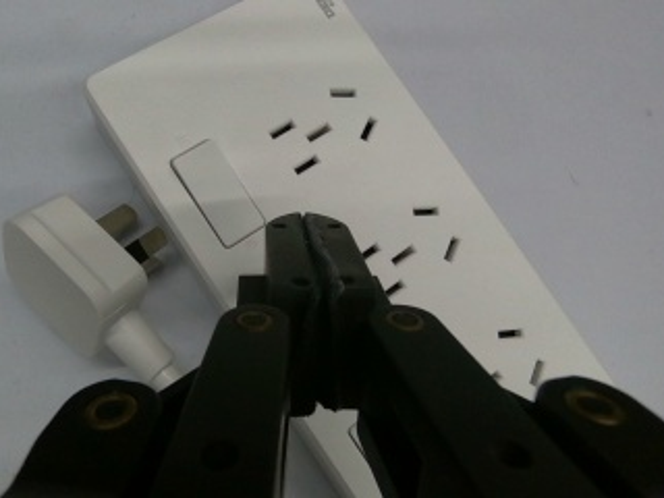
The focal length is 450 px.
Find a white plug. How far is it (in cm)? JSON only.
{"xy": [77, 274], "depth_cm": 10.5}
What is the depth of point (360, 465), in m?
0.12
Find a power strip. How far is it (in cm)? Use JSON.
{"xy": [264, 121], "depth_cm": 13.3}
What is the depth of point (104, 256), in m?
0.11
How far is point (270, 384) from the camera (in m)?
0.06
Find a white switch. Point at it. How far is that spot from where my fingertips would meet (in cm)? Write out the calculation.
Where the fingertips would meet: pixel (310, 279), depth ≈ 11.4 cm
White switch: pixel (202, 169), depth ≈ 12.7 cm
Forward = object depth - fingertip depth = 12.7 - 11.4 = 1.3 cm
Right of the fingertips ≈ -2.9 cm
Down from the fingertips ≈ -3.0 cm
Straight-line distance = √(forward² + right² + down²) = √(1.3² + (-2.9)² + (-3.0)²) = 4.4 cm
